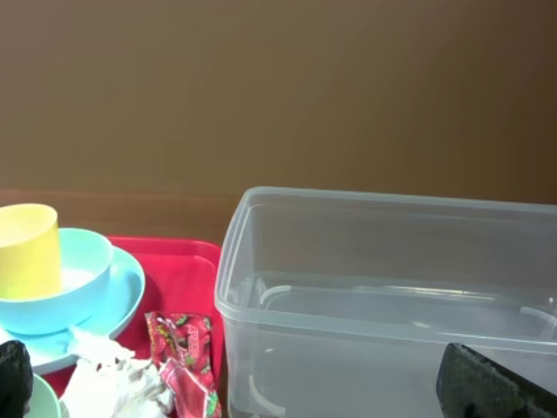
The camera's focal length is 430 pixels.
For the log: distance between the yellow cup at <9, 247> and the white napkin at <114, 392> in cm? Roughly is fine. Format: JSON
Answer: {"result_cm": 13}
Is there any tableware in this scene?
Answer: Yes, there is.
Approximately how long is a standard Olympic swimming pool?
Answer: A standard Olympic swimming pool is 50 metres long.
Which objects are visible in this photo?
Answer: The photo shows a clear plastic tub, a red tray, a yellow cup, a blue bowl, a blue plate, a light green item, a crumpled white item, and a crumpled red wrapper.
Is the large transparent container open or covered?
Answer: The large transparent container is open at the top.
